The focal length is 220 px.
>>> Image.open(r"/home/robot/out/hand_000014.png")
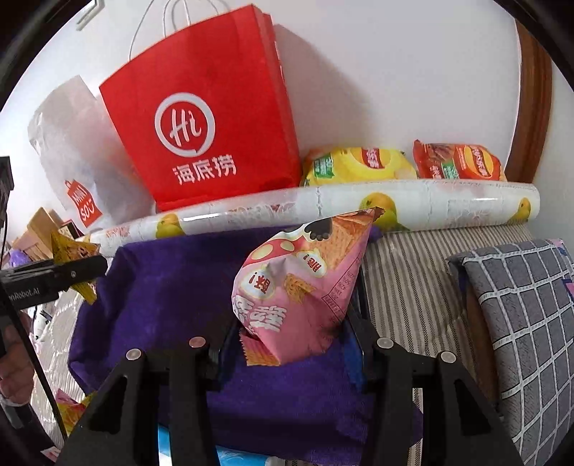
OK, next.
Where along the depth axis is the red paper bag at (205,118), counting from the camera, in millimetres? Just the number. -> 203
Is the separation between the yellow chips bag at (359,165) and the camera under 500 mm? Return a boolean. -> True
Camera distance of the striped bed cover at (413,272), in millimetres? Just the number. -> 207
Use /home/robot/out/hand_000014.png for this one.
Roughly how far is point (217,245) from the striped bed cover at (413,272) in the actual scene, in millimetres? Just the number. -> 220
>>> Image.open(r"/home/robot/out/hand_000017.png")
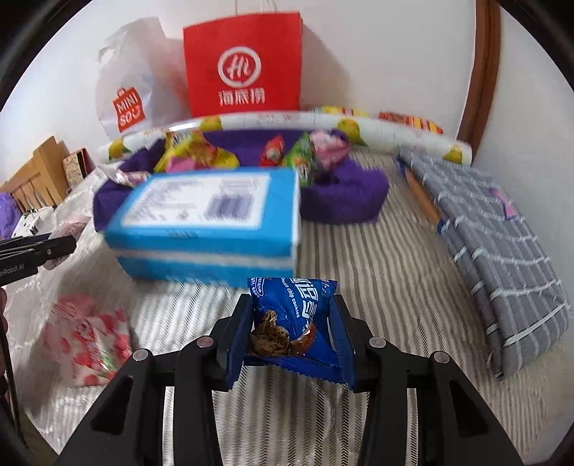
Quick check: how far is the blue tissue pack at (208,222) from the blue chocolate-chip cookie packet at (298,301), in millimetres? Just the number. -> 74
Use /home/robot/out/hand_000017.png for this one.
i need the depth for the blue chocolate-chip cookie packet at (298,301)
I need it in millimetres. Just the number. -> 110
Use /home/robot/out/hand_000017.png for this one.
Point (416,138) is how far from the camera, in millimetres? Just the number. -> 342
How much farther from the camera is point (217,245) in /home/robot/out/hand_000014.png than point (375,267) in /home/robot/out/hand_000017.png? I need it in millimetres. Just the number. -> 64
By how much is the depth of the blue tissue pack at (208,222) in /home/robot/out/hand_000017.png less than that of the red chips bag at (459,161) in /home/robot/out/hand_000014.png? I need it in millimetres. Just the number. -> 118
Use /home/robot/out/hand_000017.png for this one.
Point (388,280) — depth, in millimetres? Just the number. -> 175
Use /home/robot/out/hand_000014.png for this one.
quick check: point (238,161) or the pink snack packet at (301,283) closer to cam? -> pink snack packet at (301,283)
